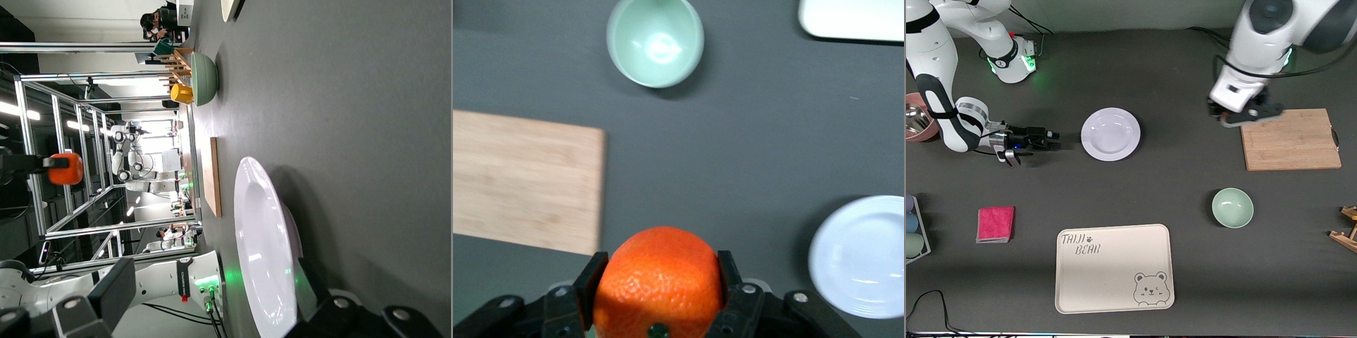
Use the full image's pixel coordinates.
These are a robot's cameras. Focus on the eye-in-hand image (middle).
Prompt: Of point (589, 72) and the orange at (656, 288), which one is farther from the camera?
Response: point (589, 72)

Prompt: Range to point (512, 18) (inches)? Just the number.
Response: 18.2

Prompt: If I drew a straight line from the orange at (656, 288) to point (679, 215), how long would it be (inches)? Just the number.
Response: 14.9

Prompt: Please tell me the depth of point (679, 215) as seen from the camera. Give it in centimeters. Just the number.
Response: 49.8

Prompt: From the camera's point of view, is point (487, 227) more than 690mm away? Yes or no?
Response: No

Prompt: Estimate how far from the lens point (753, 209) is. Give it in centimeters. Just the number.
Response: 48.4

